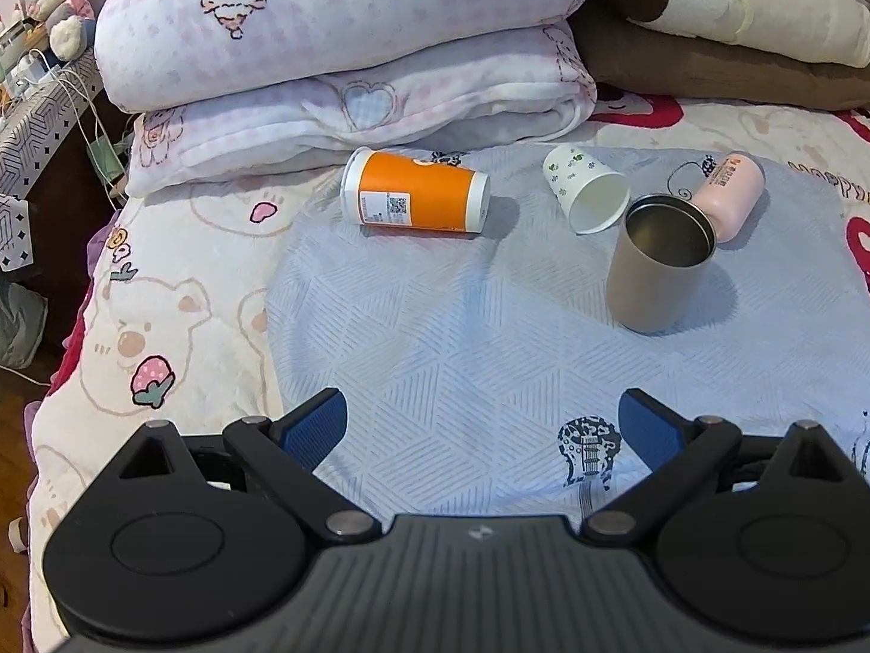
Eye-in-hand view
Prompt: Cutting a strip off one side of this photo to lose the pink cup at x=728, y=193 but keep the orange cup at x=416, y=199, which side should I cut, right or left?
Response: right

Prompt: Cutting the print down the middle and keeping only the right piece, would you still have most of the white paper cup at x=584, y=196?
Response: yes

Prompt: Suppose the pink cup at x=728, y=193 leans over sideways onto the white paper cup at x=584, y=196. Which side of the pink cup at x=728, y=193 should be propped, left or right, camera's view?
Response: left

Prompt: If this photo were rotated 360 degrees, which side would the grey metal cup at x=658, y=270 be on, right or left?
Response: right

Prompt: After flipping this image so top swaps with bottom, is the grey metal cup at x=658, y=270 on the right or left?
Response: right

